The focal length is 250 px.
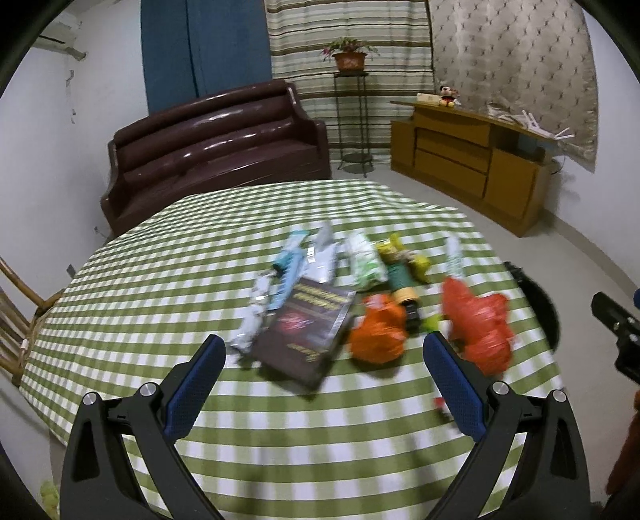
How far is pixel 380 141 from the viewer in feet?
6.947

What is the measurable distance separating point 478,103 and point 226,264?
2237mm

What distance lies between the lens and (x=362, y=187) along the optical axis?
0.484 m

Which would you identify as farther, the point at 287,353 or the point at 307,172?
the point at 307,172

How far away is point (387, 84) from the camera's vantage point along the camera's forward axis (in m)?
1.786

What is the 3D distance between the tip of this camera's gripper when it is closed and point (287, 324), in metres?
0.055

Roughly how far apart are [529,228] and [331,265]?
5.779 ft

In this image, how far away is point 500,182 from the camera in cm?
117.2

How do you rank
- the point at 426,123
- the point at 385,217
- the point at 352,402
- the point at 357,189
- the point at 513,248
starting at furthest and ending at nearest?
the point at 426,123
the point at 513,248
the point at 357,189
the point at 385,217
the point at 352,402

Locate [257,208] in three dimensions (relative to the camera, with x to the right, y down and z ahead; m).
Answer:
(-0.130, -0.118, 0.461)

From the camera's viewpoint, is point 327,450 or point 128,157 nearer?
point 327,450

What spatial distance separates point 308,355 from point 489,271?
0.739 ft

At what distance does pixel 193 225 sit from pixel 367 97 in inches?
86.29

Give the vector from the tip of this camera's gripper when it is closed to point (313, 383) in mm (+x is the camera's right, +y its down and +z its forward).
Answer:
(-8, 53, 44)

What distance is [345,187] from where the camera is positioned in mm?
493

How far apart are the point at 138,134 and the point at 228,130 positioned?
0.880 meters

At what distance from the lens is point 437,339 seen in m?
0.098

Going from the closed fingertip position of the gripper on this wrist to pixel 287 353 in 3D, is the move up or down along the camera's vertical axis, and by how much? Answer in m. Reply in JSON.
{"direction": "down", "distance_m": 0.024}

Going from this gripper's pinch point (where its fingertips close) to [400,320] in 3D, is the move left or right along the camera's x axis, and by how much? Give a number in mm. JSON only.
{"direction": "right", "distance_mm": 54}

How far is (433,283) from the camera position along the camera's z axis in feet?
0.766

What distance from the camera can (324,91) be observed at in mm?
1938

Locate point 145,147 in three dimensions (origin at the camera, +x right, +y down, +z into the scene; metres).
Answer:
(-1.573, -1.069, 1.539)

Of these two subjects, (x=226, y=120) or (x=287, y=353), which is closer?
(x=287, y=353)

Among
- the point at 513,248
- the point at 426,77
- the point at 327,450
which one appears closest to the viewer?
the point at 327,450

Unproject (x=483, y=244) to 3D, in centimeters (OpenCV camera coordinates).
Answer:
(21.1, -3.2, 27.5)

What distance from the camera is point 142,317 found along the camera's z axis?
24.6 cm

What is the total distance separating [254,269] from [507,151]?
158.4 centimetres
